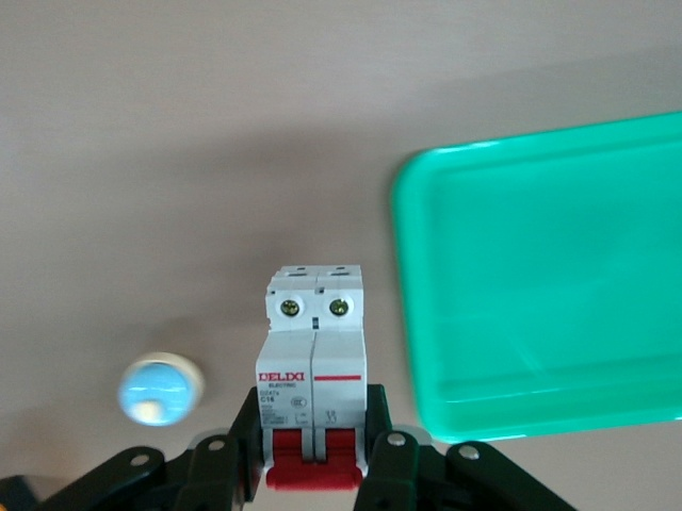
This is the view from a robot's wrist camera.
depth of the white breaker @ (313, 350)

roughly 139mm

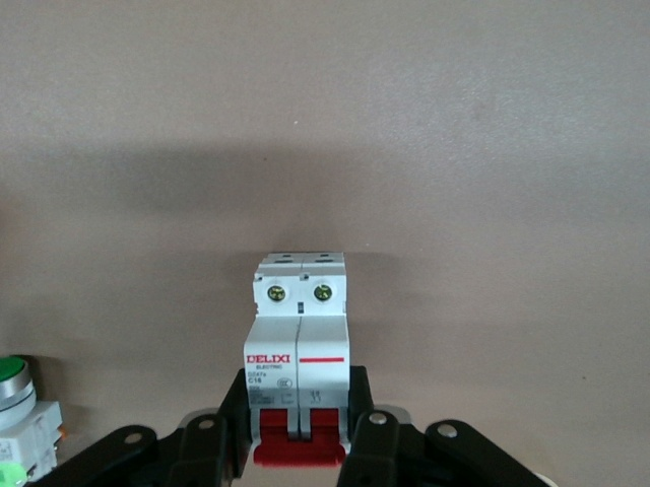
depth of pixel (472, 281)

roughly 192mm

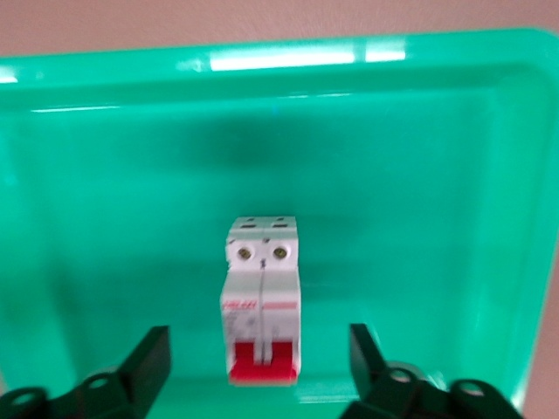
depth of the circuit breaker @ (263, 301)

roughly 154mm

